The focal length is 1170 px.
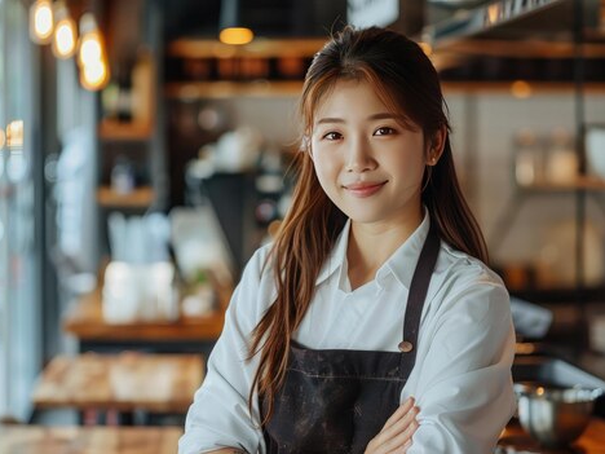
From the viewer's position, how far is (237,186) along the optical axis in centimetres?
858

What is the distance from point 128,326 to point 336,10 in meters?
3.86

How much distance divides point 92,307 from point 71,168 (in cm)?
314

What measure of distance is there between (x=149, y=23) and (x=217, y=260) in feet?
7.79

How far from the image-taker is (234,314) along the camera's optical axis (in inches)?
91.2

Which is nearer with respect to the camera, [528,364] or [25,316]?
[528,364]

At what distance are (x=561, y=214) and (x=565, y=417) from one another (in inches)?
281

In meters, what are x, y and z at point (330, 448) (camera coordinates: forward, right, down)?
(2.18, 0.05, 0.41)

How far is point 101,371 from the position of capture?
491 centimetres

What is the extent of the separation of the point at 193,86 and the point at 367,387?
24.5 ft

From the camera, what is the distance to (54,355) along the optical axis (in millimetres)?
8143

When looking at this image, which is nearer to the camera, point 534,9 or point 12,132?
point 534,9

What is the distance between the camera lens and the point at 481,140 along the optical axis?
9712 mm

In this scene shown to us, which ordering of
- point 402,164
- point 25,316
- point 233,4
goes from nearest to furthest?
point 402,164 < point 233,4 < point 25,316

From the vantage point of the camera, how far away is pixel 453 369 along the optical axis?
2005 millimetres

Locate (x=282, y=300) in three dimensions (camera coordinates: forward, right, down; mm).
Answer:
(2245, -39, 142)

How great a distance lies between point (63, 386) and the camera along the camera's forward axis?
463cm

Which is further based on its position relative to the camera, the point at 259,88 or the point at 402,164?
the point at 259,88

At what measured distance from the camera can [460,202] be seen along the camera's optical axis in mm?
2298

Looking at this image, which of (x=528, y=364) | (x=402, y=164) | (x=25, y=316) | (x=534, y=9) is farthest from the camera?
(x=25, y=316)

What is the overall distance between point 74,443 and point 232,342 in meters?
1.24

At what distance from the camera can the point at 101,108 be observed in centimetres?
941

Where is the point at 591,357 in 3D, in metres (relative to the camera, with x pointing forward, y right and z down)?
(4.42, 1.10, 0.50)
